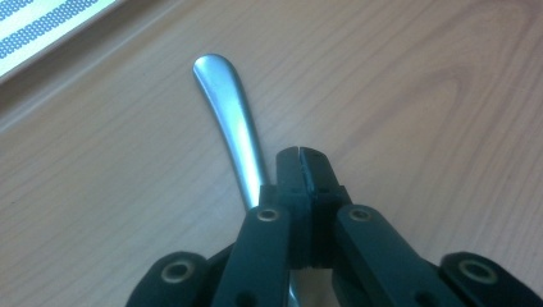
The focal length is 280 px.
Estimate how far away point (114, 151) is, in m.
0.117
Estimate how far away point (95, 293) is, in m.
0.099
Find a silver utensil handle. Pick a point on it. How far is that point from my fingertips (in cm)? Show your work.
Where the fingertips would meet: pixel (295, 172), depth ≈ 11.4 cm
Silver utensil handle: pixel (228, 109), depth ≈ 12.2 cm
Forward = object depth - fingertip depth = 12.2 - 11.4 = 0.8 cm
Right of the fingertips ≈ -2.8 cm
Down from the fingertips ≈ -2.7 cm
Distance = sqrt(forward^2 + right^2 + down^2) = sqrt(0.8^2 + (-2.8)^2 + (-2.7)^2) = 4.0 cm
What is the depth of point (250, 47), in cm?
13.7
